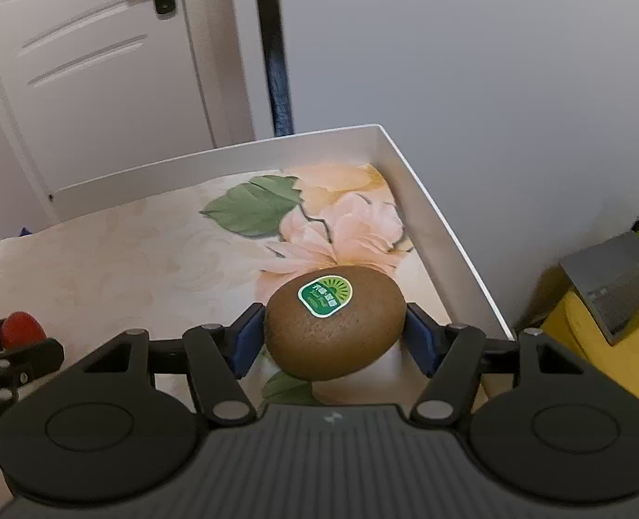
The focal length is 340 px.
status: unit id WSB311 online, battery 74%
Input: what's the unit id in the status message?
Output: WSB311
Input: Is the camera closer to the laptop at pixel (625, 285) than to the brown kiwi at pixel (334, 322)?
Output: No
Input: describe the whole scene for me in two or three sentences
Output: a black gripper with blue fingertips is holding a brown kiwi with a green and white sticker over a surface printed with flowers and leaves, which has a raised white edge. part of a red object shows at the left edge, near what looks like another black gripper. there's a white door and a plain pale wall behind, and a dark laptop on something yellow at the right.
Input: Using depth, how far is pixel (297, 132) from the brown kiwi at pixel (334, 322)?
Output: 9.2 inches
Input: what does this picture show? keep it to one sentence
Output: a black robot gripper holding a stickered kiwi above a flower-patterned surface with a white rim.
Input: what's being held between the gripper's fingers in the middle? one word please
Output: kiwi
